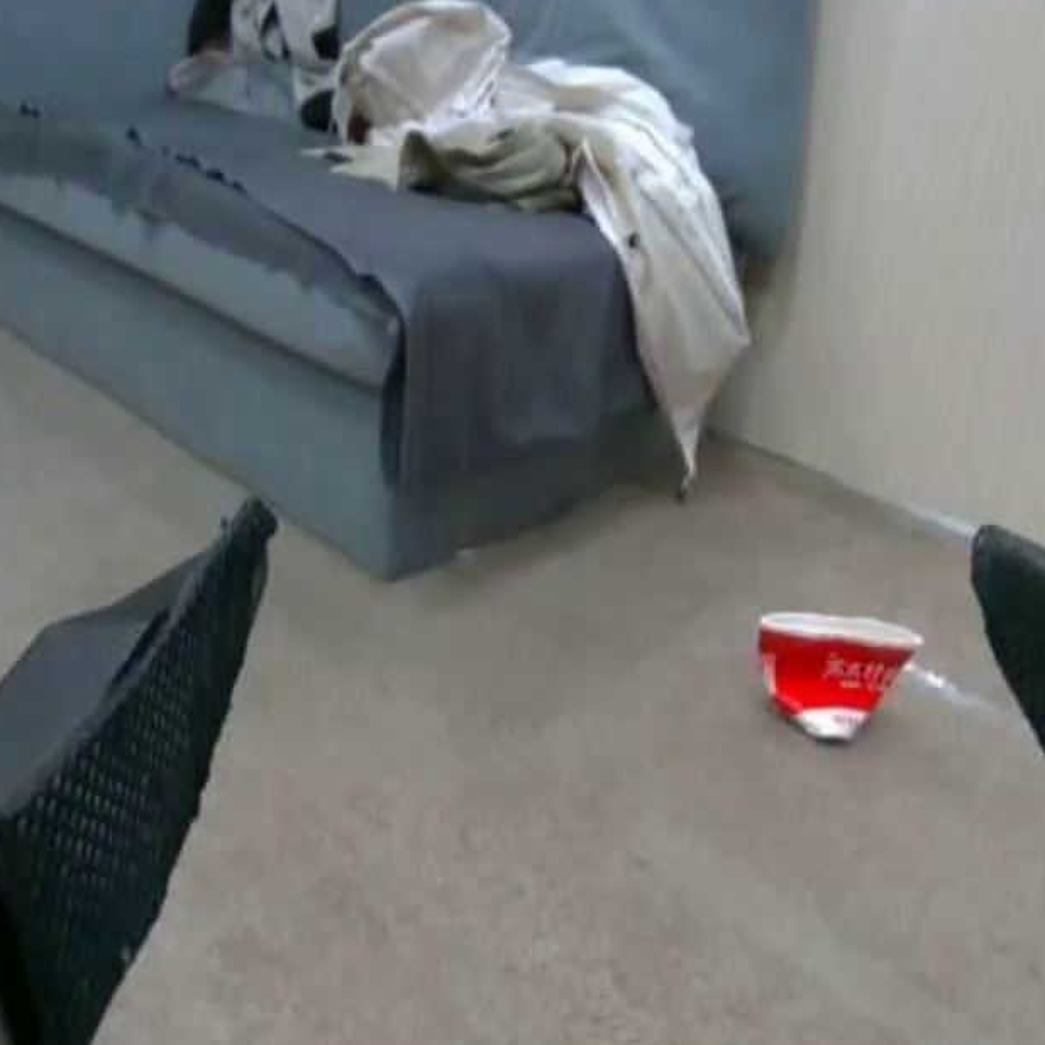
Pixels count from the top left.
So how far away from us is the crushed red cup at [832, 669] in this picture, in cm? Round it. Approximately 77 centimeters.
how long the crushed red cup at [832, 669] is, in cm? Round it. Approximately 12 centimeters.
